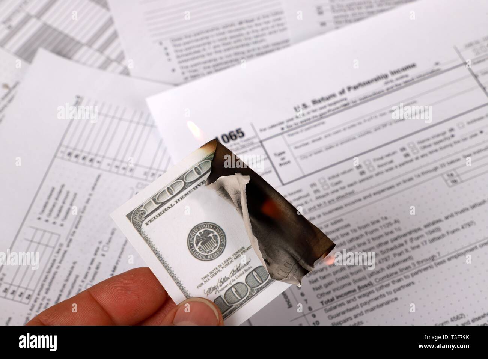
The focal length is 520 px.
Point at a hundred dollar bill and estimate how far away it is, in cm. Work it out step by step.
Position in the image: (220, 234)
Edge pixels: (131, 199), (310, 269)
Size in the image = √((310 − 131)² + (269 − 199)²) = 192 px
Physical size ≈ 8.3 cm
Distance = focal length × physical size / size in the image = 520 × 8.3 / 192 = 22.5 cm
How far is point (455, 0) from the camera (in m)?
0.298
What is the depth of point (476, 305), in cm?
26.4
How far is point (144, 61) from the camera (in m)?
0.300
